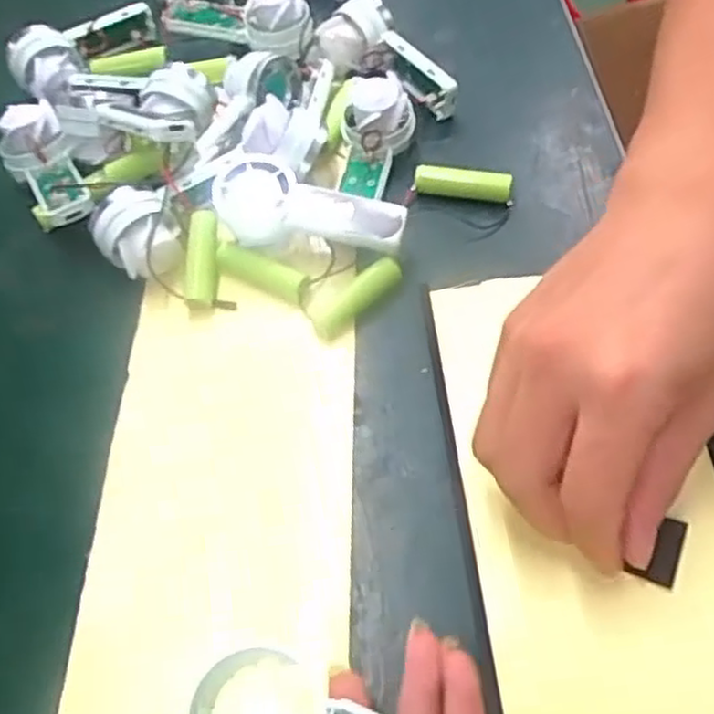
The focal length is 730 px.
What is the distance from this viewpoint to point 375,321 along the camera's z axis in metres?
0.35

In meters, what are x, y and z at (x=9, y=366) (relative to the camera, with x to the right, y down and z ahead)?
(-0.167, 0.005, 0.349)

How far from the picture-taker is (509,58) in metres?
0.44

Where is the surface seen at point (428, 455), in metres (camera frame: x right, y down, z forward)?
(0.031, 0.042, 0.314)

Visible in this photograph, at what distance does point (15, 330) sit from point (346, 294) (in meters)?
0.17

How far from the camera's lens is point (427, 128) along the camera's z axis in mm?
411

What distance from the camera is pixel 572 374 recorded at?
0.23 metres

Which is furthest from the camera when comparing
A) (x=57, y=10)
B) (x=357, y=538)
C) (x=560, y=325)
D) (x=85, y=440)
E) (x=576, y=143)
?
(x=57, y=10)

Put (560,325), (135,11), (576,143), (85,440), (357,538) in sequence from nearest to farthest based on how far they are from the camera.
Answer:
(560,325)
(357,538)
(85,440)
(576,143)
(135,11)

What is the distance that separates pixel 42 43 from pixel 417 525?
35.4 centimetres

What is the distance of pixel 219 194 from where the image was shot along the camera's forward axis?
35.4 centimetres

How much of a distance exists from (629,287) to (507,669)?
5.83 inches

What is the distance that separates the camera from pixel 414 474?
0.31 meters

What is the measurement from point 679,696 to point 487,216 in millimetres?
231

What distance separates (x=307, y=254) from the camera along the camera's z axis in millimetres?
377

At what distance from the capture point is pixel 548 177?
0.39 meters

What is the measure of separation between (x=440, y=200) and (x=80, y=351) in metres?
0.20

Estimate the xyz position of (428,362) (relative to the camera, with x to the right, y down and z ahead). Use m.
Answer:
(0.033, 0.003, 0.336)

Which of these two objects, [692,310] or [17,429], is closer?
[692,310]

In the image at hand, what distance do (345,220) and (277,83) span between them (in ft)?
0.36

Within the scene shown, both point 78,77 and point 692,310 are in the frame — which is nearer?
point 692,310

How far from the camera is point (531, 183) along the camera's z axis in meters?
0.39
